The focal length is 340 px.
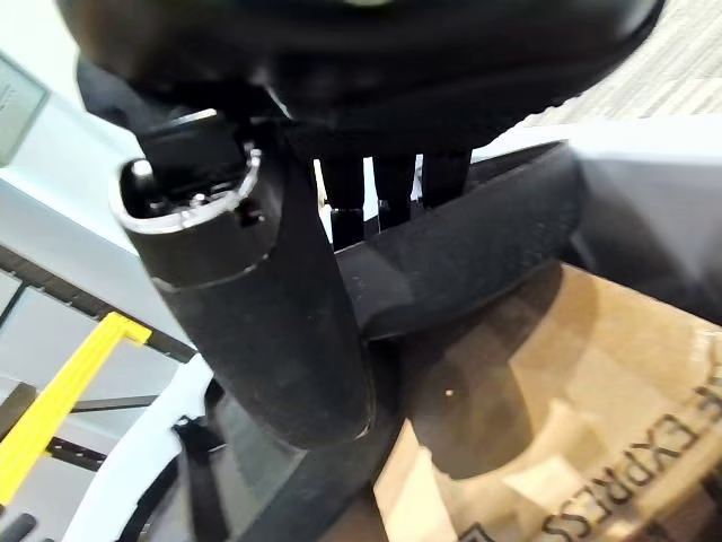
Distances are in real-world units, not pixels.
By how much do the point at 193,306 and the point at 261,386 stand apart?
2.3cm

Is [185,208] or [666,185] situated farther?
[666,185]

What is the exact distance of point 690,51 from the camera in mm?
785

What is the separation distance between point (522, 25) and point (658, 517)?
12.6 centimetres

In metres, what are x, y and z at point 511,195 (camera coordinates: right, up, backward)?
(0.046, 0.026, -0.103)

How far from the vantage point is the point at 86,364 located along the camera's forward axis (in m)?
0.651

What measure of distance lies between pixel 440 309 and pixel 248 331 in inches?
2.59

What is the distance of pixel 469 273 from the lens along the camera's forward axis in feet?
0.367

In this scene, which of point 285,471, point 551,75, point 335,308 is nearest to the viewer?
point 551,75

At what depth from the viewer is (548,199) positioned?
107 millimetres

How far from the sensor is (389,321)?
0.332 ft

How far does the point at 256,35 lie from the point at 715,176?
0.115 m

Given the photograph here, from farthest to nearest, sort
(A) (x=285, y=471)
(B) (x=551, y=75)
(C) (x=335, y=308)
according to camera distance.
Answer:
(A) (x=285, y=471)
(C) (x=335, y=308)
(B) (x=551, y=75)

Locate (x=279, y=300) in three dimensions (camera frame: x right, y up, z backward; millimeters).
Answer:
(-14, -3, -60)

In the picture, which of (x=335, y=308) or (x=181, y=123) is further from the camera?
(x=335, y=308)

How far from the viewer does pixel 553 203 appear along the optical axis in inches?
4.26

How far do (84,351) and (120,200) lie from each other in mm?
812

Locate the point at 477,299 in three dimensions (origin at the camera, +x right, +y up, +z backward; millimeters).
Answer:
(38, -6, -110)

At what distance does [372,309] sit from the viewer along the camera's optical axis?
10.0 cm

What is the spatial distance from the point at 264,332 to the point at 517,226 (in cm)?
8.6

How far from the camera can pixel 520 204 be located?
10.5 centimetres

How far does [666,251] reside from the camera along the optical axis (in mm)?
116

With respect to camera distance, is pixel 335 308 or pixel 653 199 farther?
pixel 653 199
